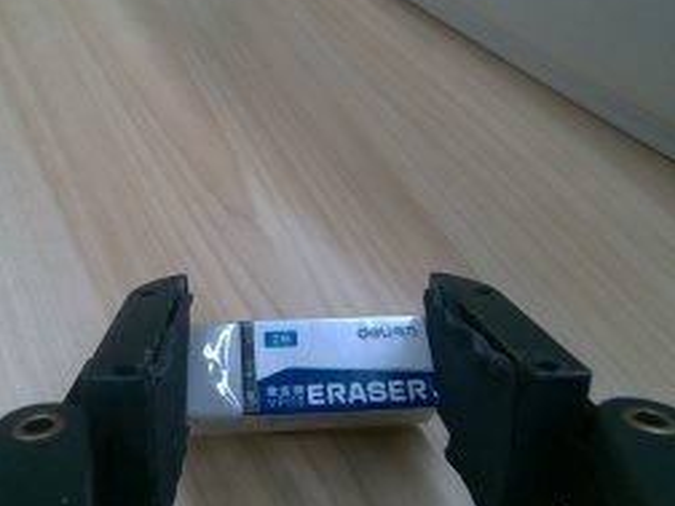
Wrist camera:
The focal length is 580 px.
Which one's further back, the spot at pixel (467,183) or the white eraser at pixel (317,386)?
the spot at pixel (467,183)
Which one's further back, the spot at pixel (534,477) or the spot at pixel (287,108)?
the spot at pixel (287,108)
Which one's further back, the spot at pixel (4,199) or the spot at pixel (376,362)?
the spot at pixel (4,199)
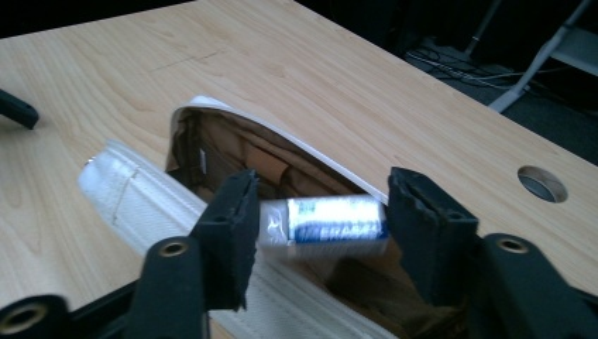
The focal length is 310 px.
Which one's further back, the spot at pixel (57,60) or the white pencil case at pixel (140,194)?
the spot at pixel (57,60)
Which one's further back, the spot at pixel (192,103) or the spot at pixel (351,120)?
the spot at pixel (351,120)
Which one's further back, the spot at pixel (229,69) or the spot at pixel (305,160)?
the spot at pixel (229,69)
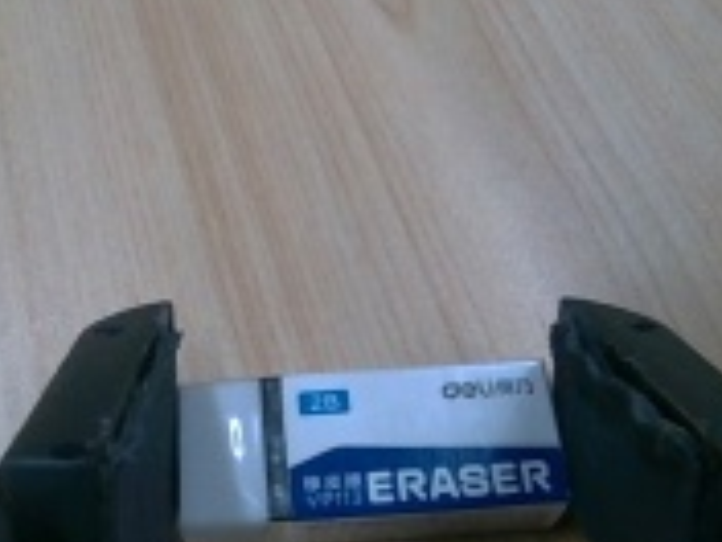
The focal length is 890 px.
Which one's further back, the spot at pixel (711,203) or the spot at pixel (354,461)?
the spot at pixel (711,203)
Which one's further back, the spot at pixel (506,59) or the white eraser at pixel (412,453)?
the spot at pixel (506,59)
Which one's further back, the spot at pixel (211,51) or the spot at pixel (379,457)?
the spot at pixel (211,51)
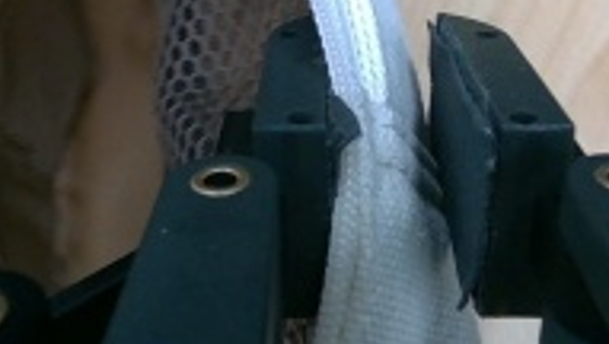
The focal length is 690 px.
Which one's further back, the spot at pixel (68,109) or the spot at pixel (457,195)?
the spot at pixel (68,109)
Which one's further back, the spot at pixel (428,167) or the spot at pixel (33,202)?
the spot at pixel (33,202)
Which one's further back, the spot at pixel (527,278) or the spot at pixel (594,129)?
the spot at pixel (594,129)
